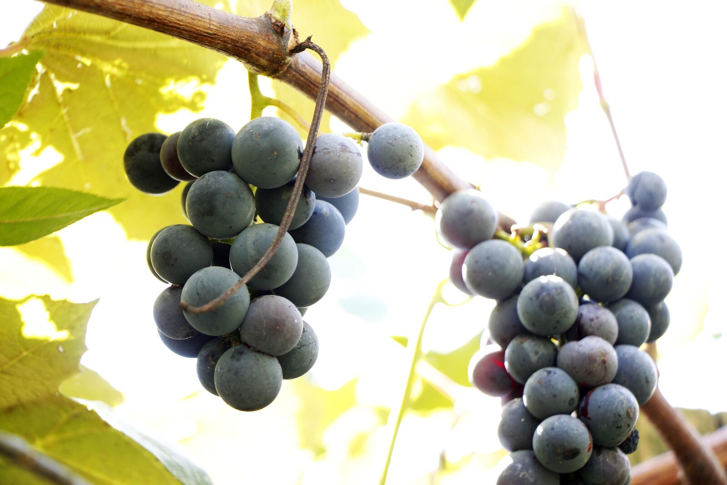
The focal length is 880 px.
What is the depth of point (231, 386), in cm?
20.1
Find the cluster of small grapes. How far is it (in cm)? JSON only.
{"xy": [239, 243], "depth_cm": 20.8}
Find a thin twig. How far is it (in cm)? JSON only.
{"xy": [295, 187], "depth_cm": 20.5}
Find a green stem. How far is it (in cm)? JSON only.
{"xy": [255, 97], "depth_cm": 25.1}
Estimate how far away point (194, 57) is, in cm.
29.8
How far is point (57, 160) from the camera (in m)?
0.301
